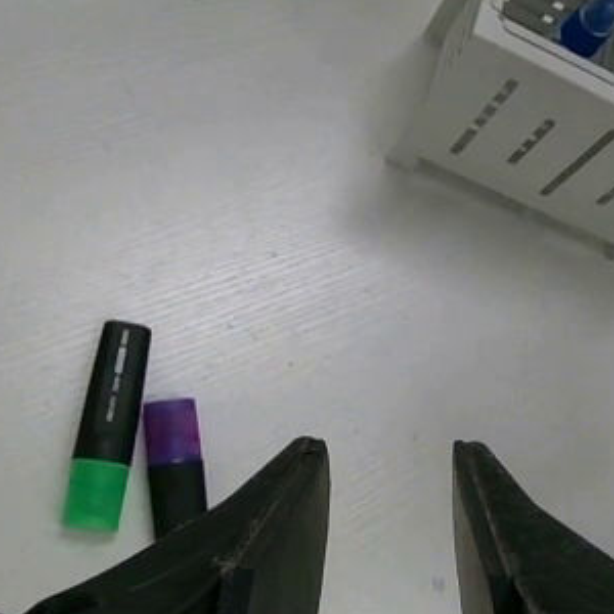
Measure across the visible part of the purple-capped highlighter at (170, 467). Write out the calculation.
True size ≈ 2.6 cm
Opposite edges: (148, 470), (203, 465)
Size in pixels = √((203 - 148)² + (470 - 465)²) = 55 px
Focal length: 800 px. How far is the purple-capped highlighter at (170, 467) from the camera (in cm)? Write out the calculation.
Depth = focal length × true size / size in pixels = 800 × 2.6 / 55 = 37.8 cm
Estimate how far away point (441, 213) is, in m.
0.505
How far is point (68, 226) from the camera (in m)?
0.419
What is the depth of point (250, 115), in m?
0.473
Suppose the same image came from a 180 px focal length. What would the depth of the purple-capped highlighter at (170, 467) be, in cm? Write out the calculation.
Depth = focal length × true size / size in pixels = 180 × 2.6 / 55 = 8.5 cm
